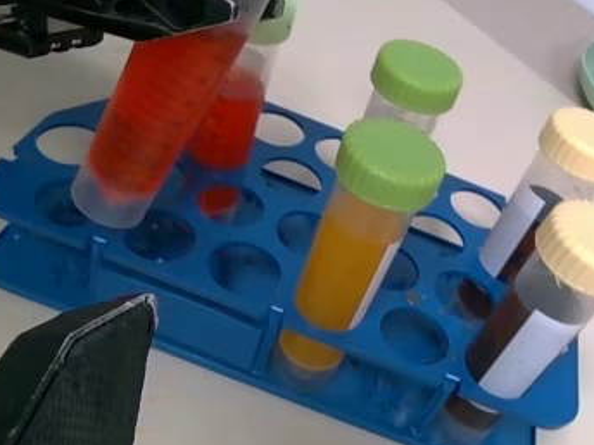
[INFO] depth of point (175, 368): 27.1 cm
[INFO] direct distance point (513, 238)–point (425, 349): 6.2 cm
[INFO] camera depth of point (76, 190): 26.1 cm
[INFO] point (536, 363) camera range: 23.7 cm
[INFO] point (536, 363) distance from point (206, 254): 12.8 cm
